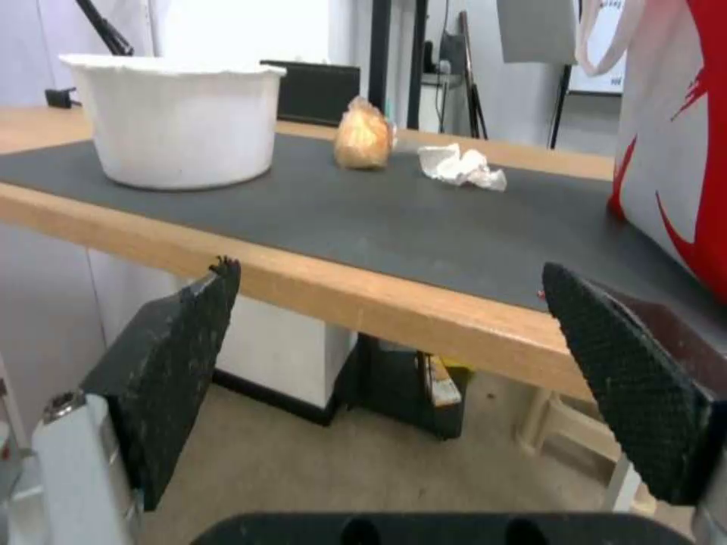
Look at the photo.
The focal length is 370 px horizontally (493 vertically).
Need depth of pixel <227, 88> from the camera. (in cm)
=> About 35.2 centimeters
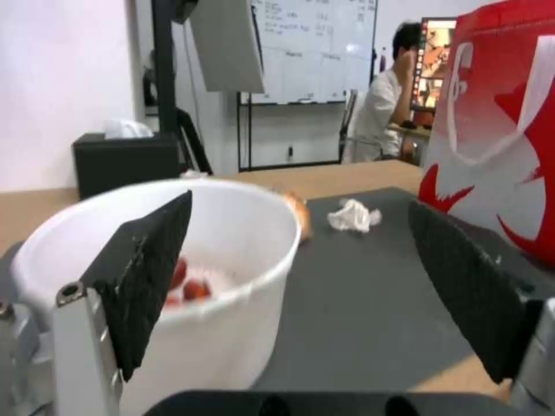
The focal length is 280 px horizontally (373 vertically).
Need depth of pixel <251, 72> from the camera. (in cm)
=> About 170.4 centimeters
